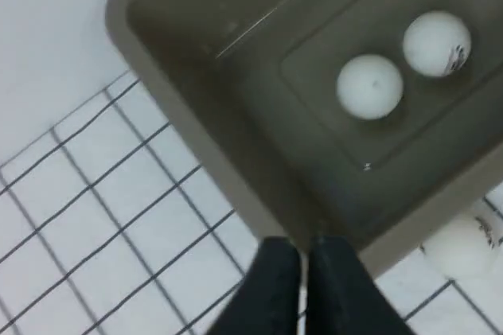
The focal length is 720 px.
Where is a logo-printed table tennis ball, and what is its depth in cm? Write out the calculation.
Pixel: (462, 247)
Opposite edges: (437, 270), (491, 228)
Span in pixels = √((491 − 437)² + (270 − 228)²) = 68 px
Physical span ≈ 3.8 cm
Depth = focal length × physical span ÷ span in pixels = 720 × 3.8 ÷ 68 = 40.2 cm
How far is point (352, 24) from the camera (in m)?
0.467
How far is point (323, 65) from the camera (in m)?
0.463
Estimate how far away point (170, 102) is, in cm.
39.0
